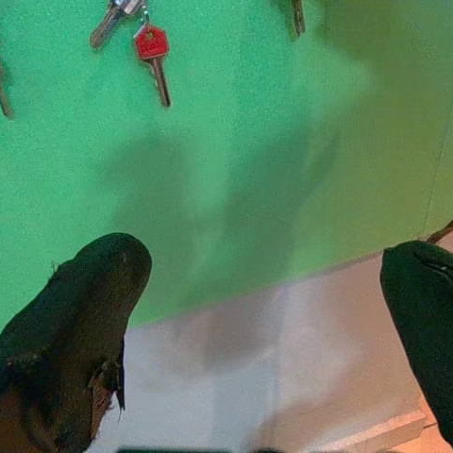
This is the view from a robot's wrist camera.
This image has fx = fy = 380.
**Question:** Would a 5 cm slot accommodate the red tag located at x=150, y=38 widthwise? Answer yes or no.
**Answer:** Yes

